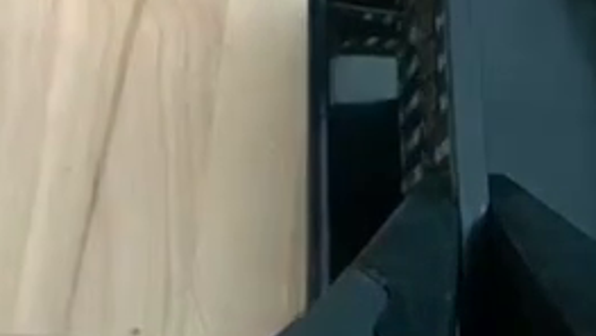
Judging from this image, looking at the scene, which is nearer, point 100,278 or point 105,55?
point 100,278

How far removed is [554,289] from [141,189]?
140mm

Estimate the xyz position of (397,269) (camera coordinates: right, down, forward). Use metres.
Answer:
(0.010, 0.010, 0.074)

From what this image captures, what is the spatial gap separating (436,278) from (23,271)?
0.439 ft

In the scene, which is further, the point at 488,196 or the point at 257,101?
the point at 257,101

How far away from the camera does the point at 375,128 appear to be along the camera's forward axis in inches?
7.08

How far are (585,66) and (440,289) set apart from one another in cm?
12.2

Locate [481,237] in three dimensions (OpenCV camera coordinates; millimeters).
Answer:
(23, 9, 91)

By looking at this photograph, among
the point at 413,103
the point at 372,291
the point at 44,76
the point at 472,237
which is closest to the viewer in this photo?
the point at 372,291

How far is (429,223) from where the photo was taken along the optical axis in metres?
0.086

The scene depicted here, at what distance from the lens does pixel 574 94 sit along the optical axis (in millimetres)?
170

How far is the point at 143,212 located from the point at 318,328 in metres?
0.134

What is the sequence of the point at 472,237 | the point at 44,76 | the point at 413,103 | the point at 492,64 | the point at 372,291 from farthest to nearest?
the point at 44,76 → the point at 492,64 → the point at 413,103 → the point at 472,237 → the point at 372,291

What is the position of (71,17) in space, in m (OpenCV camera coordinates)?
(-0.062, -0.042, 0.207)

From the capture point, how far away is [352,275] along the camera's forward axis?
0.074 m

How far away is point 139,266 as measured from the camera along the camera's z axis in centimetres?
18.7

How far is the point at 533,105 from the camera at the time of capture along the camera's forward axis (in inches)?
6.56

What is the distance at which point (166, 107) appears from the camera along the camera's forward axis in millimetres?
203

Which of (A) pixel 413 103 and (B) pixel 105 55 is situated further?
(B) pixel 105 55

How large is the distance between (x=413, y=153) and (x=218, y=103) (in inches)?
3.57

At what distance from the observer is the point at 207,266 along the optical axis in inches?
7.48

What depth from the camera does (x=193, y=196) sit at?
0.643 ft

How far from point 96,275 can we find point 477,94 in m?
0.116
